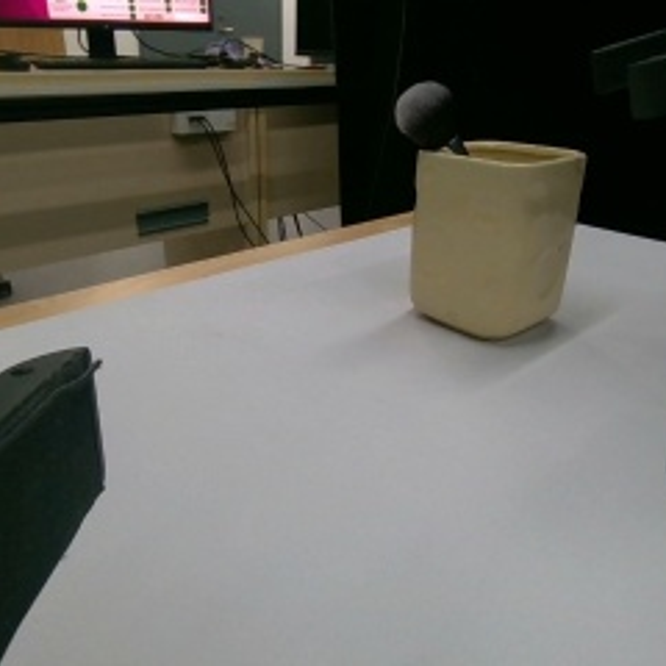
Edge to edge, the cream square ceramic cup near (498,206) spans 93 mm.
From the lens, the cream square ceramic cup near (498,206) is about 329 mm away.
